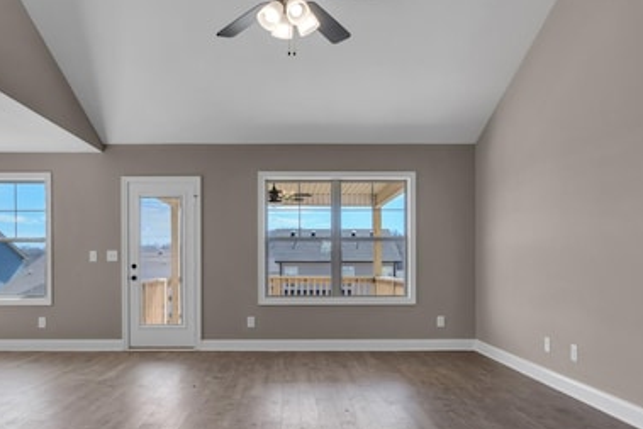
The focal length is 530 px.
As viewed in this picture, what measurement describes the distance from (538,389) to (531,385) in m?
0.12

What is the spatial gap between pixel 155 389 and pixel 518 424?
2905mm

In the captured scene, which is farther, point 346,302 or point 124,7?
point 346,302

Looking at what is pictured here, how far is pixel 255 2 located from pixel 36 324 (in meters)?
4.57

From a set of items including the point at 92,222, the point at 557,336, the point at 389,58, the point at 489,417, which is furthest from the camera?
the point at 92,222

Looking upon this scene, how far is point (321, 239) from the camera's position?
6837 mm

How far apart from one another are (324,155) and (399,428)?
400 cm

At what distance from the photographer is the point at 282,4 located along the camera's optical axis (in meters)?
3.29

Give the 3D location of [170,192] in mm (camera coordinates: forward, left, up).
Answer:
(6552, 1882, 257)

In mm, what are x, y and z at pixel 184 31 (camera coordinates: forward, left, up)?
(5067, 1286, 1674)

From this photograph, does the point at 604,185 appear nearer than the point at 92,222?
Yes

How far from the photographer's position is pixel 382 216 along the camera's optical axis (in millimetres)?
6917

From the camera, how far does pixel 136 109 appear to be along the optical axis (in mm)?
5970

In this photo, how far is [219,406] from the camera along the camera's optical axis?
3.89m

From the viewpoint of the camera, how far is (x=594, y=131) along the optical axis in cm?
423

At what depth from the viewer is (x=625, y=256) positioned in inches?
150

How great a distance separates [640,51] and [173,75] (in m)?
4.03

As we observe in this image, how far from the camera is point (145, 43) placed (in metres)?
5.16

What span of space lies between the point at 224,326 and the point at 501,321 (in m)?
3.21

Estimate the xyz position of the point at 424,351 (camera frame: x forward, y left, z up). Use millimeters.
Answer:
(6410, -1247, -1685)

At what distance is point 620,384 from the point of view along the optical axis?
12.3 feet

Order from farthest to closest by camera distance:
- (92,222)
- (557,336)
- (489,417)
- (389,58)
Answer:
(92,222) > (389,58) > (557,336) > (489,417)

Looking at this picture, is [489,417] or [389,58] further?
[389,58]
